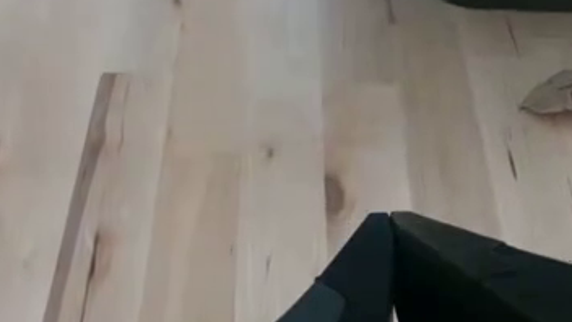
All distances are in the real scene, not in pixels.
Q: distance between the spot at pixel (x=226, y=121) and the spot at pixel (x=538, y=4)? approx. 8.2 in
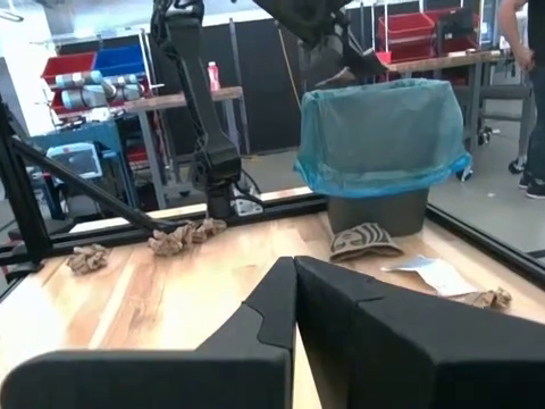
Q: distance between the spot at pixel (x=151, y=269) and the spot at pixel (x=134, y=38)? approx. 138.6 in
